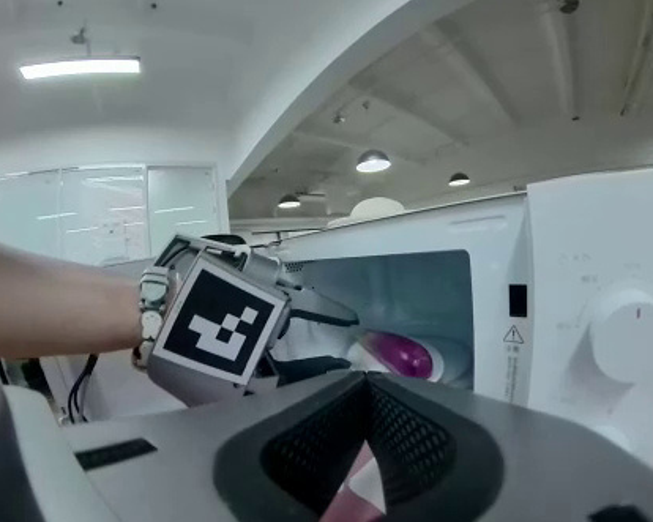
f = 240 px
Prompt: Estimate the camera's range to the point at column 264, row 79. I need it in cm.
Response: Roughly 210.0 cm from the viewpoint.

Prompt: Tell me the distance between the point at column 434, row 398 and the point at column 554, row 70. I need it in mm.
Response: About 4324 mm apart.

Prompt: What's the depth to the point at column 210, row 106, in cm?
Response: Depth: 301.9 cm.

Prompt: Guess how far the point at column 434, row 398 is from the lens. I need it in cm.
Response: Maybe 7.4 cm.

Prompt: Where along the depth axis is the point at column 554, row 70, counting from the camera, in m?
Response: I'd say 1.774 m.

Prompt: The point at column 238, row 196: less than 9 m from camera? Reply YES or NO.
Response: YES

